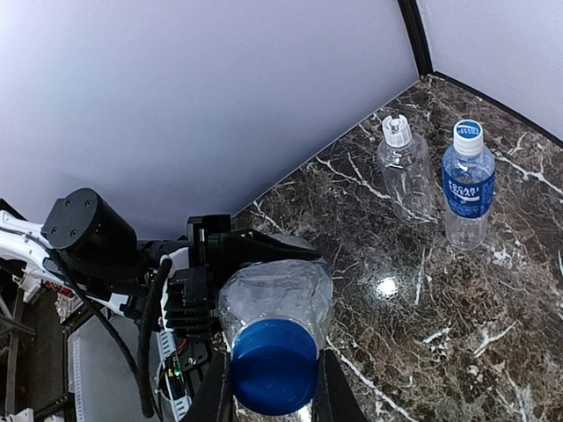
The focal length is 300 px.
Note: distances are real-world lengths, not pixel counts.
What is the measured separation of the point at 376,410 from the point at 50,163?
0.666m

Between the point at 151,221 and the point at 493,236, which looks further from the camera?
the point at 151,221

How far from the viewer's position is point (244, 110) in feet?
1.815

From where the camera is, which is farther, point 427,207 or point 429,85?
point 429,85

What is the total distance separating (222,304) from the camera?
0.487 feet

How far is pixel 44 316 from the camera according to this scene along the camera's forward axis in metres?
2.427

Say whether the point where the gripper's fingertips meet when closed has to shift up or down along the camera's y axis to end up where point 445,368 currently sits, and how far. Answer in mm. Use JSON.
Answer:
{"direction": "down", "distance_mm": 147}

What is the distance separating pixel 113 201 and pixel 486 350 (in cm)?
68.4

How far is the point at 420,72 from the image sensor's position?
2.078ft

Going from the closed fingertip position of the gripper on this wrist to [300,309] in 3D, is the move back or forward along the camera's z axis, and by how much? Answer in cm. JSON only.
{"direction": "forward", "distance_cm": 3.2}

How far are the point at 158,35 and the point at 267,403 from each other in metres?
0.512

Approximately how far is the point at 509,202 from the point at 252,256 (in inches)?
15.92

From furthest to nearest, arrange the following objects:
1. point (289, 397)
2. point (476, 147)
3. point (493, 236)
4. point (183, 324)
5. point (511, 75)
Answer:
point (511, 75)
point (493, 236)
point (476, 147)
point (183, 324)
point (289, 397)

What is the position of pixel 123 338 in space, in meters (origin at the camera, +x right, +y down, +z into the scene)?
(-0.352, 0.297, 0.607)

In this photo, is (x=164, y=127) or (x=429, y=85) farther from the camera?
(x=429, y=85)

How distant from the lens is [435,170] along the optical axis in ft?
1.516

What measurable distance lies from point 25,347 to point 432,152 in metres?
3.945

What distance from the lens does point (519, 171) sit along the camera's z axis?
0.375 metres

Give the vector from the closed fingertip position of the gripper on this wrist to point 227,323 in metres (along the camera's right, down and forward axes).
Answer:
(-0.022, 0.001, 0.041)

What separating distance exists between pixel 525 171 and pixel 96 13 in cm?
73.0

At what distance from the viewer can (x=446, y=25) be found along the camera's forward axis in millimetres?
466

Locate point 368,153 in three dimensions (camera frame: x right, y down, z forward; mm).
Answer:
(184, -113, 558)

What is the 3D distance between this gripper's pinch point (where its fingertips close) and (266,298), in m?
0.042

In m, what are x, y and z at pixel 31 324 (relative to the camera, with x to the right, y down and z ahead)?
(-2.765, 1.295, 2.505)

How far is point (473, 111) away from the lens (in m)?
0.478

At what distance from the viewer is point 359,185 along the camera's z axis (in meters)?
0.527

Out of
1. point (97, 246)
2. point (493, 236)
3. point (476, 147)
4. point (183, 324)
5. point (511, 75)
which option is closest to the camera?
point (183, 324)
